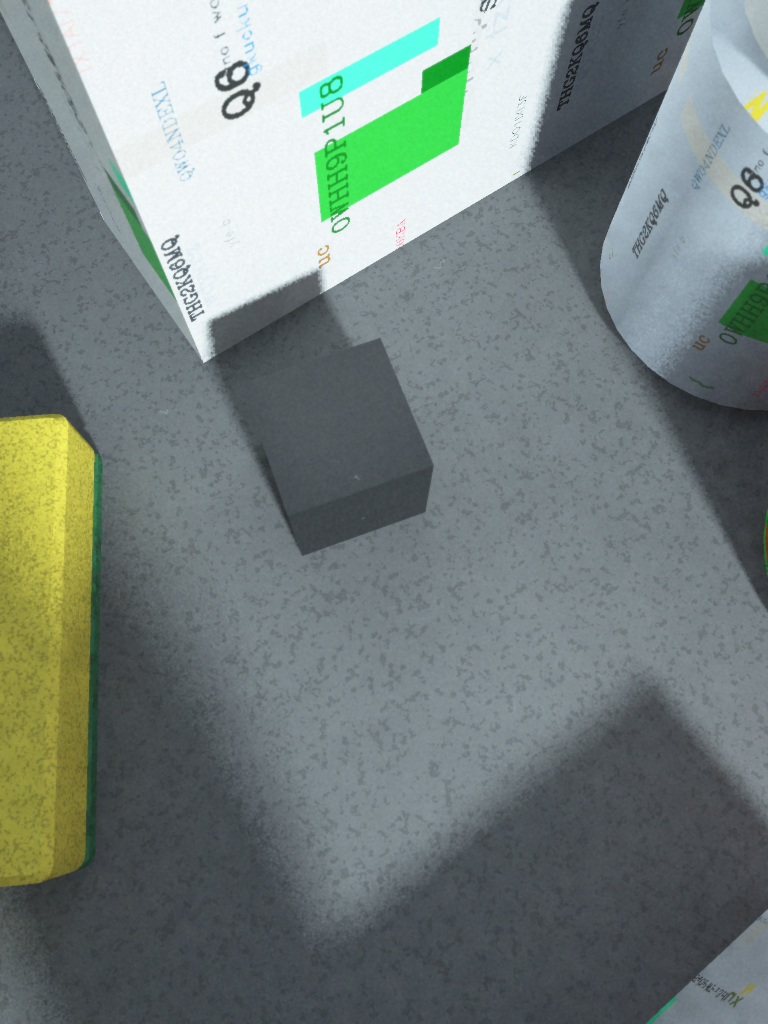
Quick one: depth of the cube @ (341, 445)?
(1) 88.3 cm (2) 40.9 cm (3) 8.8 cm (4) 19.0 cm
(4)

Which is nearest the camera out of the spot at pixel (311, 296) and the spot at pixel (615, 834)?
(1) the spot at pixel (311, 296) (2) the spot at pixel (615, 834)
(2)

Quick one: depth of the spot at pixel (754, 550)?
(1) 34.7 cm (2) 22.0 cm (3) 13.9 cm
(2)

Say which is nearer to the lens: the spot at pixel (668, 127) or the spot at pixel (681, 355).
(1) the spot at pixel (681, 355) (2) the spot at pixel (668, 127)
(2)

In this picture, how far from the camera is the spot at pixel (326, 526)?
(1) 42.3 cm (2) 20.2 cm
(2)

I'd like the distance from the camera to the spot at pixel (734, 377).
(1) 46.6 cm (2) 31.5 cm (3) 21.3 cm
(3)

